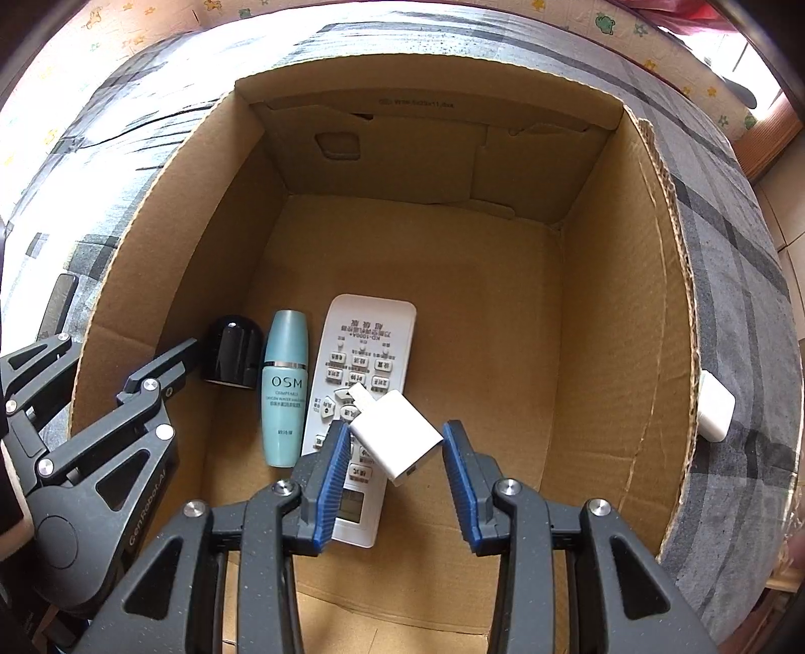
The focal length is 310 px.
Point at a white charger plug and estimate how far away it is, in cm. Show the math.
Pixel: (397, 435)
Edges: (361, 444), (407, 400)
Size in pixels = sqrt((407 - 361)^2 + (444 - 400)^2) = 64 px
Real size ≈ 2.5 cm
Distance from the camera = focal length * real size / size in pixels = 310 * 2.5 / 64 = 12.1 cm
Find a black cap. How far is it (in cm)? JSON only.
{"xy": [233, 354], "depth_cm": 15.8}
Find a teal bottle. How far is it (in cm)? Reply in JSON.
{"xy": [284, 393], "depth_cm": 15.4}
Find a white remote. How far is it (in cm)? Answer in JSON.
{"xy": [370, 331], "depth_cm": 15.6}
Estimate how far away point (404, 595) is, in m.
0.142
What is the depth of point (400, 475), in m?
0.109
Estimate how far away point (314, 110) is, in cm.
13.6
